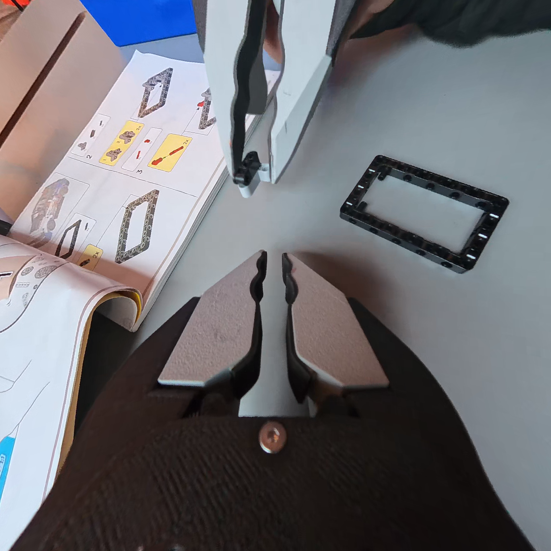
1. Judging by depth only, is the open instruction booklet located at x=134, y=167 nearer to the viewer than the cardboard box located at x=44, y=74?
Yes
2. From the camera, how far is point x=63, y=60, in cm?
33.0 centimetres
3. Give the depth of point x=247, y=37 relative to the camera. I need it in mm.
120 millimetres
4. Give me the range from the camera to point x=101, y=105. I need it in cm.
26.3 centimetres
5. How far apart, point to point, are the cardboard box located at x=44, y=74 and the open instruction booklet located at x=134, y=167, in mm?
281 millimetres
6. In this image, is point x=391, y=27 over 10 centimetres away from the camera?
Yes
